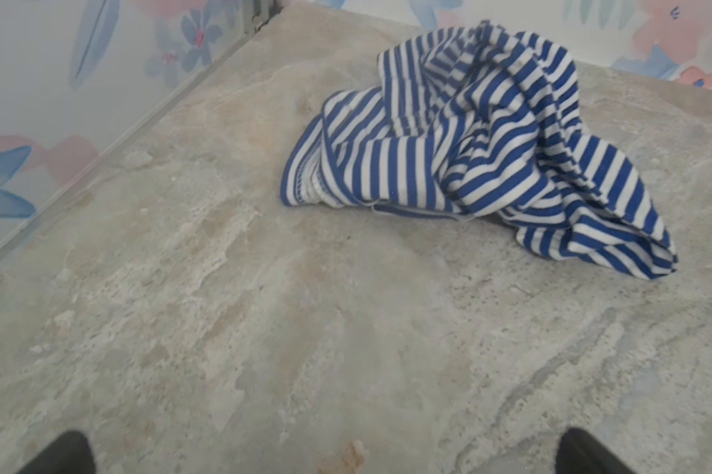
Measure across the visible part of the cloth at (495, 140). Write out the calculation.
Actual size ≈ 8.8 cm
Edge pixels: (480, 215), (517, 33)
Size in pixels = √((517 − 480)² + (215 − 33)²) = 186 px
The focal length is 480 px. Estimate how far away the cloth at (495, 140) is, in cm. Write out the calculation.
Depth = focal length × actual size / size in pixels = 480 × 8.8 / 186 = 22.7 cm
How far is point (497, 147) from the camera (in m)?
0.23
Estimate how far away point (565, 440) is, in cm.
9.1
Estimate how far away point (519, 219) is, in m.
0.24
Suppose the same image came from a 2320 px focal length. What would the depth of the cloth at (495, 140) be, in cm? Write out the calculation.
Depth = focal length × actual size / size in pixels = 2320 × 8.8 / 186 = 109.8 cm
